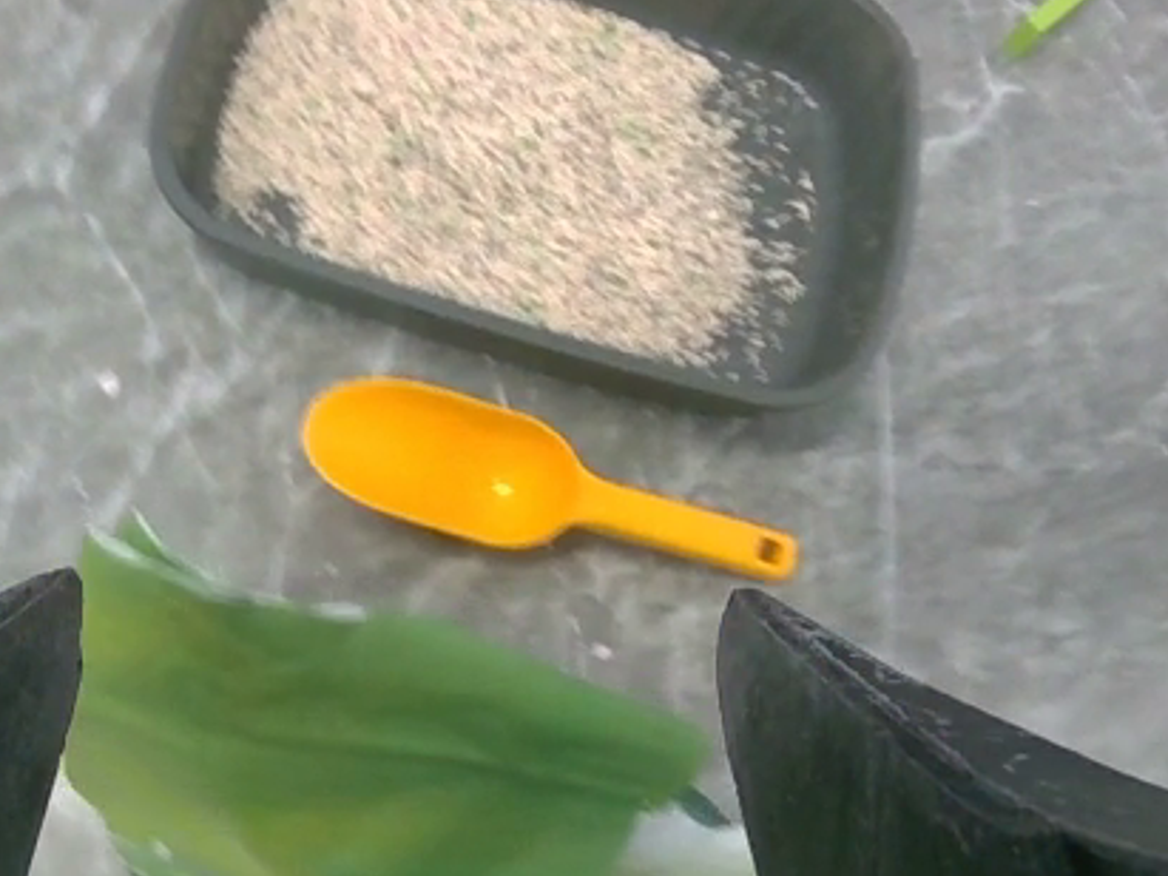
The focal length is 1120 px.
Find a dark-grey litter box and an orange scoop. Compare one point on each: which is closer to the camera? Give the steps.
Dark-grey litter box: at (834, 46), depth ≈ 59.2 cm
Orange scoop: at (501, 473), depth ≈ 50.4 cm
Compare the depths: 50.4 < 59.2
Closer: orange scoop
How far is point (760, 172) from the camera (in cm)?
60.0
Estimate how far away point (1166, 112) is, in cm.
66.0
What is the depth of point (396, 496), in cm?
47.8
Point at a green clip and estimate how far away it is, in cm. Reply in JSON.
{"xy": [1058, 7], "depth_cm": 64.7}
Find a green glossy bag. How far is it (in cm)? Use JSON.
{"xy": [390, 766], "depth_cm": 21.5}
